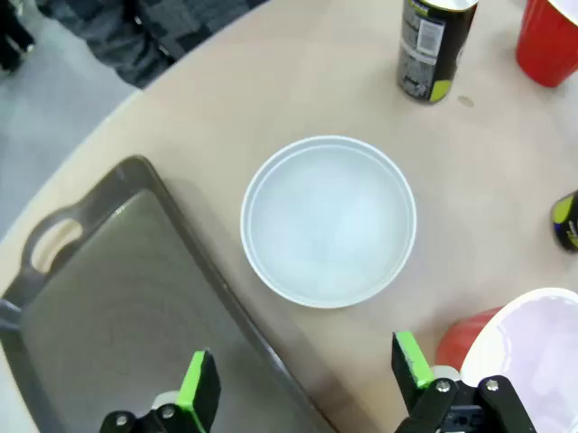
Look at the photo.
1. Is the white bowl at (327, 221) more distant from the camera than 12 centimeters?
yes
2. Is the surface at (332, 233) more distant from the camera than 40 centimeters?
no
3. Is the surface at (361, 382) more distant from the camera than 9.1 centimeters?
yes
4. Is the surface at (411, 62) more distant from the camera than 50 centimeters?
no
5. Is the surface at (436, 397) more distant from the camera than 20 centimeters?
no
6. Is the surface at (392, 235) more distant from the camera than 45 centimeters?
no
